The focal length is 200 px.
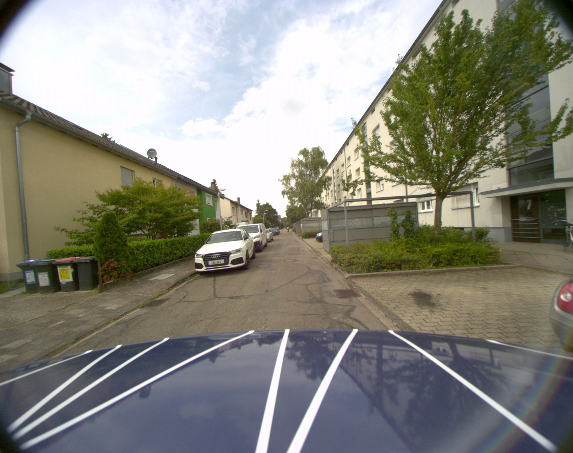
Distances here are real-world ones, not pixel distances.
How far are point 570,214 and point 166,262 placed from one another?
15.4 m

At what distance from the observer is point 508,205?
376 inches

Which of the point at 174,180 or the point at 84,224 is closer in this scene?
the point at 84,224

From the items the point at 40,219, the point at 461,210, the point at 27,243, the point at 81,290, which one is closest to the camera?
the point at 81,290

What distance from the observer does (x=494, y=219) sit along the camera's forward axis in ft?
32.7

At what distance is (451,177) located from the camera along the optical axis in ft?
21.5

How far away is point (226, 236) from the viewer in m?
8.32

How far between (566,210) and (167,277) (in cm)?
1489

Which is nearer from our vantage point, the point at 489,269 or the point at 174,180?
the point at 489,269

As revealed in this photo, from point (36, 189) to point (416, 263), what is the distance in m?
13.0

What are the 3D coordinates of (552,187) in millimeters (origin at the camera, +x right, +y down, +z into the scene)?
(9488, -1481, 7194)

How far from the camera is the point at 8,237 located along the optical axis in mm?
6401

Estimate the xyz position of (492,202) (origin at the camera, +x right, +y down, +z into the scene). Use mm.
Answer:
(10186, -1304, 10007)

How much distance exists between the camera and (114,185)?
10512mm

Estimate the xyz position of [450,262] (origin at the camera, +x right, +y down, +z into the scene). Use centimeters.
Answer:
(472, 97, 583)

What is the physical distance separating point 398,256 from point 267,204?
74386 millimetres

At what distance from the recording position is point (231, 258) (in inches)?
264

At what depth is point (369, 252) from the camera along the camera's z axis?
21.7 ft

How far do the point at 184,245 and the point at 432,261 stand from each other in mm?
10123

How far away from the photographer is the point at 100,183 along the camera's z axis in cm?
968

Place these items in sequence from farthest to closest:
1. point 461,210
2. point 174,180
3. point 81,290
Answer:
1. point 174,180
2. point 461,210
3. point 81,290

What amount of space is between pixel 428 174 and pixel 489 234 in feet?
20.4

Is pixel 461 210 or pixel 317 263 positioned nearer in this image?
pixel 317 263
